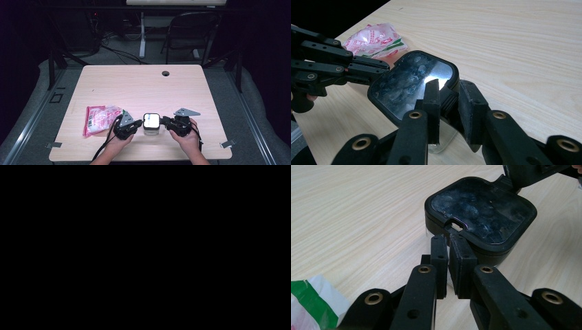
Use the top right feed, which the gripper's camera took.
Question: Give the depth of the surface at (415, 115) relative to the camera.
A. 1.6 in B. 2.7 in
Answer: B

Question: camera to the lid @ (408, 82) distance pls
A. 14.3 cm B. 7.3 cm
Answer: A

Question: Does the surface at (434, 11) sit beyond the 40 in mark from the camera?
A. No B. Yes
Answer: A

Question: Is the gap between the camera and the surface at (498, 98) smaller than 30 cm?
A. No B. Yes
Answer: B

